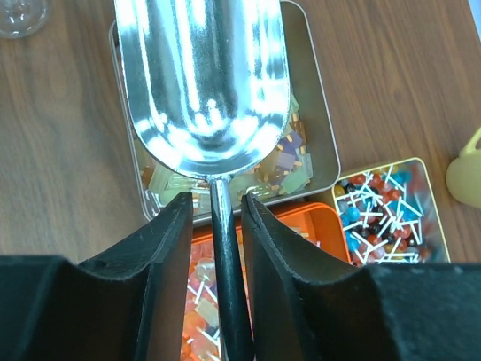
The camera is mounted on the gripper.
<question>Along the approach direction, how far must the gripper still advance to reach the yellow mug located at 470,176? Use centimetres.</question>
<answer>15.4 centimetres in the pointing direction.</answer>
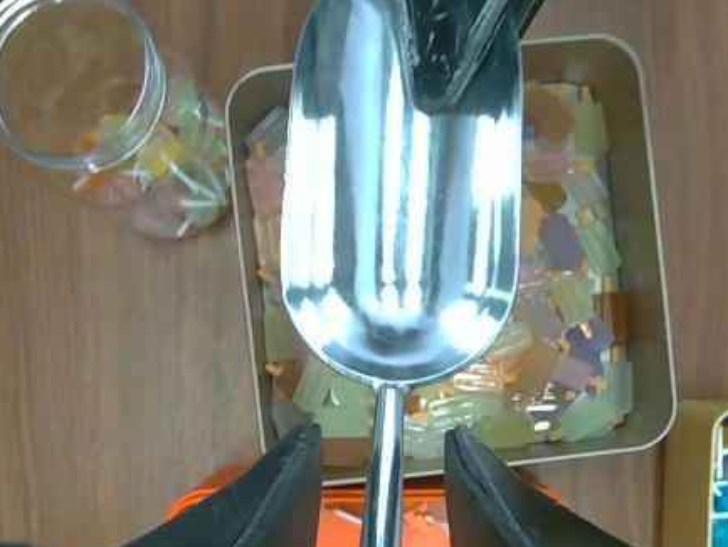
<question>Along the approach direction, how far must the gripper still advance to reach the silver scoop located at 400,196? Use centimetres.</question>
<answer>4.8 centimetres in the pointing direction.</answer>
